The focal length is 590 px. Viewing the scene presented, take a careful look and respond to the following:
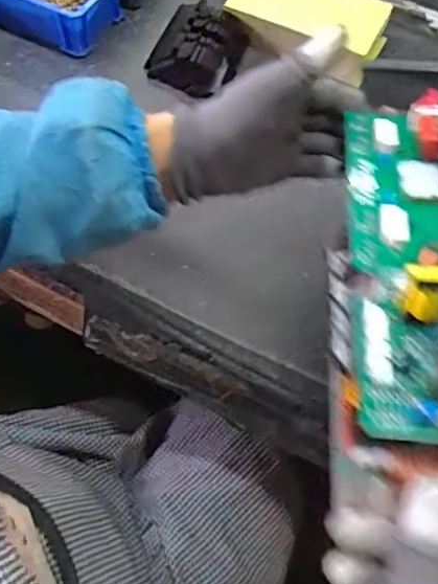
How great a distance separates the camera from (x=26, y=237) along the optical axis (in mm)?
382

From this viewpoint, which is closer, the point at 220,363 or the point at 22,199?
the point at 22,199

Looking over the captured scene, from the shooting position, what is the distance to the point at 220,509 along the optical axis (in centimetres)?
55.2

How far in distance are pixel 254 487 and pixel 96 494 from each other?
0.144 meters

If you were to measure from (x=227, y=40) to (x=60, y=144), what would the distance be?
317 millimetres

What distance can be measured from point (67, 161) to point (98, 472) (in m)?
0.322

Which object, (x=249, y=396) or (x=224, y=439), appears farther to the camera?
(x=224, y=439)

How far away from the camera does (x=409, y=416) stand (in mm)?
260

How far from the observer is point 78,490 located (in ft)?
1.745

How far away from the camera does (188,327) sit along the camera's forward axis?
467mm

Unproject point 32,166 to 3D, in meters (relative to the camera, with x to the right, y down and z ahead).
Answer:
(-0.117, -0.079, 0.364)

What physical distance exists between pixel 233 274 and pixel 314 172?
11.5 centimetres

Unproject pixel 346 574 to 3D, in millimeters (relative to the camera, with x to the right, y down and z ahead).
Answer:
(62, 137, 298)

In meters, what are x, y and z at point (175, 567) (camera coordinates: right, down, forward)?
(-0.037, 0.231, 0.517)

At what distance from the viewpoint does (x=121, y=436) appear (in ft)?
1.954

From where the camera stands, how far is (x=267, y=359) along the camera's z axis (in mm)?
459

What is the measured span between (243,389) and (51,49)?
425mm

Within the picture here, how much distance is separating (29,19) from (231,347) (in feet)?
1.384

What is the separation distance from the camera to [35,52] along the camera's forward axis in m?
0.614

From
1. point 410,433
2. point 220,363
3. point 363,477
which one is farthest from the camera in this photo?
point 220,363

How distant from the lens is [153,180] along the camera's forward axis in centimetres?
37.7

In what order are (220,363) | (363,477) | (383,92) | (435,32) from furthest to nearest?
(435,32), (220,363), (383,92), (363,477)

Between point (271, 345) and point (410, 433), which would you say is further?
point (271, 345)
